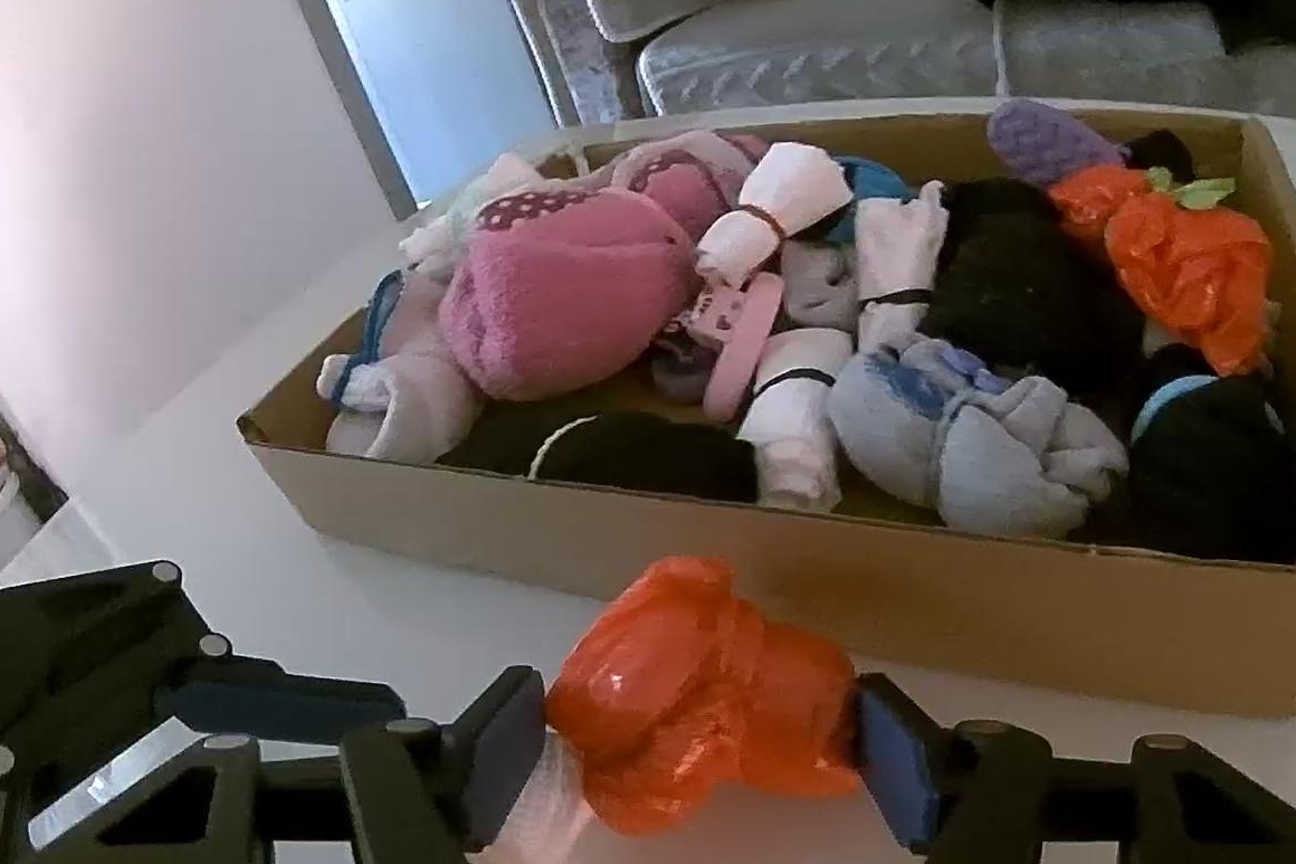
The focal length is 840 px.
Q: Suppose the picture is rotated 270 degrees clockwise. Is the cardboard box near (1071, 617) then in the bottom or top half?
A: Top
Q: Which side border of the image, right or left, has more space between it and the cardboard box near (1071, 617)?
A: Left
